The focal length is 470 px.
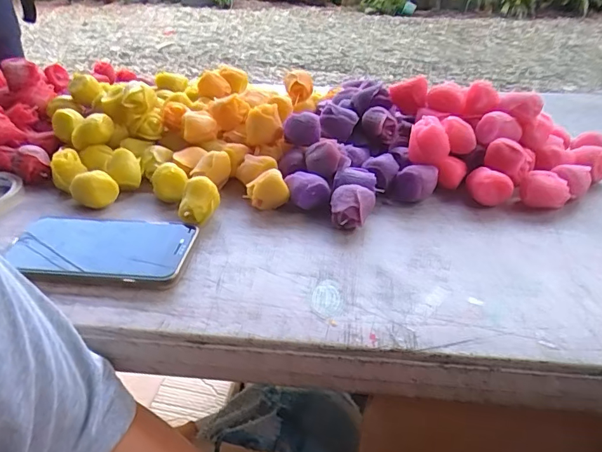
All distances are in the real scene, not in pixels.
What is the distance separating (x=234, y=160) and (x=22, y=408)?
312 mm

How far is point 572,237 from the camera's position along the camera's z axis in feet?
1.39

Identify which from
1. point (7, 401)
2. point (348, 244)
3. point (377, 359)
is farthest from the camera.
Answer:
point (348, 244)

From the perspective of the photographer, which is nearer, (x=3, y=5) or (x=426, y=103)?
(x=426, y=103)

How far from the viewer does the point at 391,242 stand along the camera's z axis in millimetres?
419

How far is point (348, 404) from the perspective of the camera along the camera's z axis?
0.49m

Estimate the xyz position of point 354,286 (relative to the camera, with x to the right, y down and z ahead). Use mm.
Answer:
(43, 48, 371)

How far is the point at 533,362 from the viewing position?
1.031 ft

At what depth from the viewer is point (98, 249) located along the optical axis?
1.306 feet

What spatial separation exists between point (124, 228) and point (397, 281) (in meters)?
0.24

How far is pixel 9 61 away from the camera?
576 mm

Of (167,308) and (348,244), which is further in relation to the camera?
(348,244)

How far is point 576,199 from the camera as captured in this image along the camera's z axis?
1.546 ft

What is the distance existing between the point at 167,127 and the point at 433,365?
1.307ft

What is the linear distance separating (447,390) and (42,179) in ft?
1.48

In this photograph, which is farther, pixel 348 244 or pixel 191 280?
pixel 348 244

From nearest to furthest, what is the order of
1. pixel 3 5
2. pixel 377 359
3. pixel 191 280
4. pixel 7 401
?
pixel 7 401 → pixel 377 359 → pixel 191 280 → pixel 3 5

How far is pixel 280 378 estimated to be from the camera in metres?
0.34

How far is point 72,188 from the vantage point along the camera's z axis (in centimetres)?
46.2

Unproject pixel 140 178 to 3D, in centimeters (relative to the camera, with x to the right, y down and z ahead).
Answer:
(-16.8, -4.9, 48.7)

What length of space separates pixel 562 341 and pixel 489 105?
0.29 metres

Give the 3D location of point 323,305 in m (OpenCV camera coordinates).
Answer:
(0.017, 0.060, 0.357)

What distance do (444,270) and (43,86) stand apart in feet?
1.74
